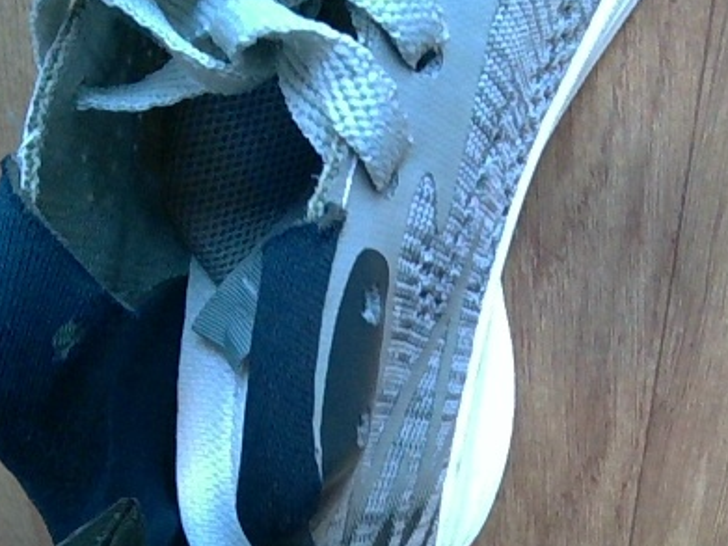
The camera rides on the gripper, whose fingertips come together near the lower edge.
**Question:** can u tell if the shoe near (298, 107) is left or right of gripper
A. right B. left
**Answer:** B. left

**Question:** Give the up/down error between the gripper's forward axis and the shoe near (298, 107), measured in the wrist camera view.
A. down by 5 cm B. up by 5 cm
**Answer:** B. up by 5 cm

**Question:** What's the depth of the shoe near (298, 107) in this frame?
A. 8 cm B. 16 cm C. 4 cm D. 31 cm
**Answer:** A. 8 cm

